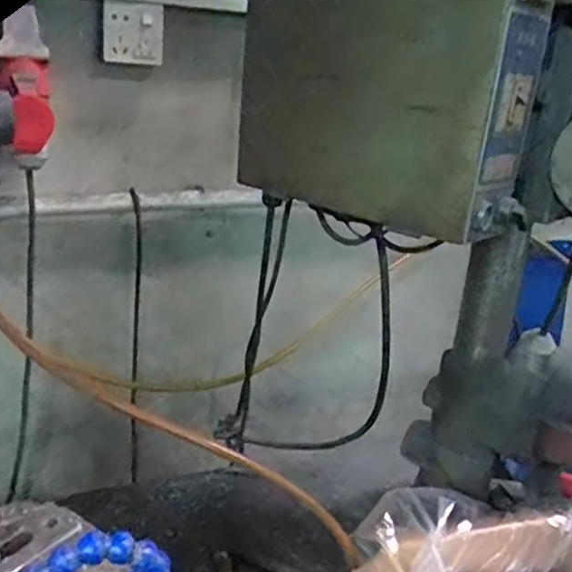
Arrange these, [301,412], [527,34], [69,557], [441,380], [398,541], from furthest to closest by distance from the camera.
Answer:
[301,412] > [441,380] > [398,541] > [527,34] > [69,557]

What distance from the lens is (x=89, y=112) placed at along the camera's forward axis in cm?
107.1

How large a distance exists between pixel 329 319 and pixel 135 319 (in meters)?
0.38

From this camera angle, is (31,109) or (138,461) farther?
(138,461)

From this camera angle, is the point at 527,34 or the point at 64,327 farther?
the point at 64,327

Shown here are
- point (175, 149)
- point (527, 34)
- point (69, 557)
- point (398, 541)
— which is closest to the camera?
point (69, 557)

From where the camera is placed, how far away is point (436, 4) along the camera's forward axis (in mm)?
608

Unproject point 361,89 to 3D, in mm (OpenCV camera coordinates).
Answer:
(75, -195, 682)

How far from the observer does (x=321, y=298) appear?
131.8 cm

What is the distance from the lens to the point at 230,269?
1247mm

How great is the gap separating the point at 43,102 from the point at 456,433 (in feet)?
2.36

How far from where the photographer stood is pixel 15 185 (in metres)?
0.98

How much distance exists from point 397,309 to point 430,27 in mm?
898

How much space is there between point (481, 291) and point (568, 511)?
289 mm

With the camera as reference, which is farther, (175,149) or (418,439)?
(175,149)

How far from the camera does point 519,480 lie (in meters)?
1.04

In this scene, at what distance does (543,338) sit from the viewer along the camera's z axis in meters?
1.00

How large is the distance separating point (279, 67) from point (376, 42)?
0.388 ft

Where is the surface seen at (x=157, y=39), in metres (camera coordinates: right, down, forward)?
(-0.189, -0.362, 1.019)

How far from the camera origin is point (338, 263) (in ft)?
4.09

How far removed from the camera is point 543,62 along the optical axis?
68.5 cm

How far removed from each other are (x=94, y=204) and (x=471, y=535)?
0.72 meters

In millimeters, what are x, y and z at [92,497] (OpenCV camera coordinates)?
(-310, 340, 1097)
